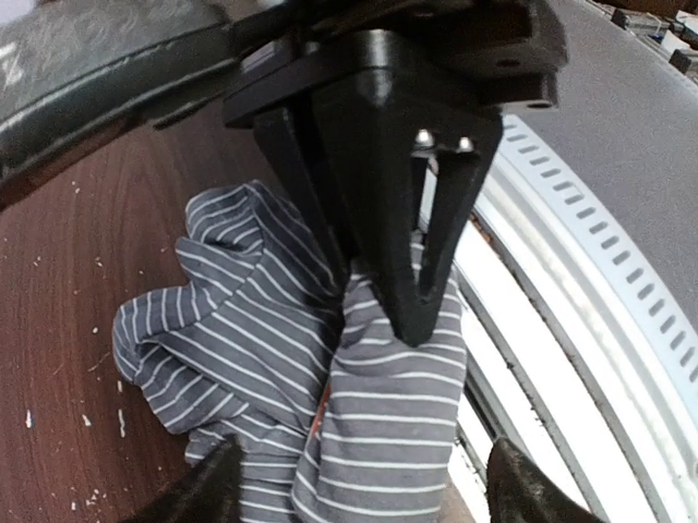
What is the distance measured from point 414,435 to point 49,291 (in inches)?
8.20

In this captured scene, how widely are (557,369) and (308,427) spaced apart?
0.109 m

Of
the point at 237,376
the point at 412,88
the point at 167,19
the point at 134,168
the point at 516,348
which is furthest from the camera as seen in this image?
the point at 134,168

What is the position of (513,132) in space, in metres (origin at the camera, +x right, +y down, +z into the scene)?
(0.101, -0.092, 0.216)

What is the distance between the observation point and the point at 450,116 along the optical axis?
0.085m

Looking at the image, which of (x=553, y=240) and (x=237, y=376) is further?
(x=553, y=240)

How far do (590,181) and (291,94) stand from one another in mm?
199

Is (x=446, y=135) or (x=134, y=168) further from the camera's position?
(x=134, y=168)

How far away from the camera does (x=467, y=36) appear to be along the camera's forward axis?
2.69 inches

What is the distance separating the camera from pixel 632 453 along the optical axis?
4.76 inches

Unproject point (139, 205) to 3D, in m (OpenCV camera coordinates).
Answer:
(-0.131, -0.040, 0.189)

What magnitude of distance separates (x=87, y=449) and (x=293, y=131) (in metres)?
0.161

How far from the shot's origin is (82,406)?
0.131 metres

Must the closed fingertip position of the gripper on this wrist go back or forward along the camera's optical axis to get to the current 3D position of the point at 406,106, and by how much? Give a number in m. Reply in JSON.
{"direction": "back", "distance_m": 0.021}

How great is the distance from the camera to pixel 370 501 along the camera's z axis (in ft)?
0.279

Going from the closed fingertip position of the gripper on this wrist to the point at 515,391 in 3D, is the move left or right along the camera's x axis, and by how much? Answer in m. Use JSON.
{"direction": "right", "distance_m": 0.065}

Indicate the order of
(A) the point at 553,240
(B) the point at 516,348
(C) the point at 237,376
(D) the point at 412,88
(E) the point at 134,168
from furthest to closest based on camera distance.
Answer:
(E) the point at 134,168
(A) the point at 553,240
(B) the point at 516,348
(C) the point at 237,376
(D) the point at 412,88

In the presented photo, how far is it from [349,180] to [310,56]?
32 millimetres

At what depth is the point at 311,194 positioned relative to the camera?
10.1cm

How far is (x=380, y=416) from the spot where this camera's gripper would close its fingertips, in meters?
0.014

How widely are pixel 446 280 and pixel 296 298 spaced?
2.22 inches

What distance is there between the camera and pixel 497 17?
0.063 m

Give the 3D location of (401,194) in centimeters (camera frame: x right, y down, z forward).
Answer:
(1.0, -1.8, 8.3)

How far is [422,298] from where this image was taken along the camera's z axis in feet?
0.358

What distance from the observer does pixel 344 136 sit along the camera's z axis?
0.078 m

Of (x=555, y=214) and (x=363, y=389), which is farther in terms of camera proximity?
(x=555, y=214)

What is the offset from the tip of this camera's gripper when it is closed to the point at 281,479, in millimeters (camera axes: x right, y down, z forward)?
(-29, 22, 21)
